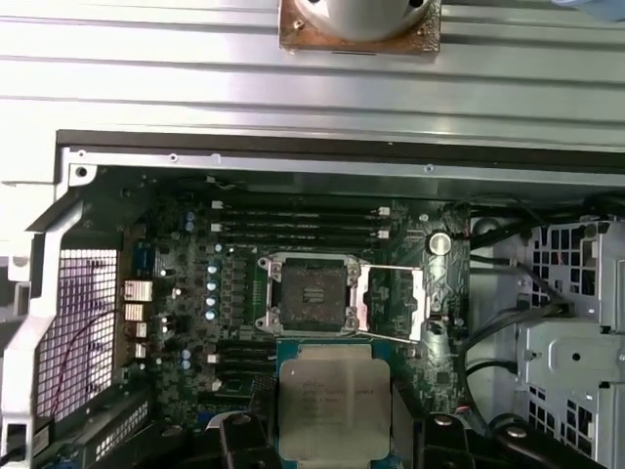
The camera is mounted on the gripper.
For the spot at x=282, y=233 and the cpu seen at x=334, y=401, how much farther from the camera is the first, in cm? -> ~20.6 centimeters.
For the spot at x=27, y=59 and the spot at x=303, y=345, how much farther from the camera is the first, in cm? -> ~21.8 centimeters.
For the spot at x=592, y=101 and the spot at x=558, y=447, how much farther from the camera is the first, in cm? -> ~28.6 centimeters.
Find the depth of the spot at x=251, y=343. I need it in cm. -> ~34.8 centimeters.
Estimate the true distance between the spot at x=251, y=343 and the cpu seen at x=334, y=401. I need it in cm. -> ~21.2 centimeters.
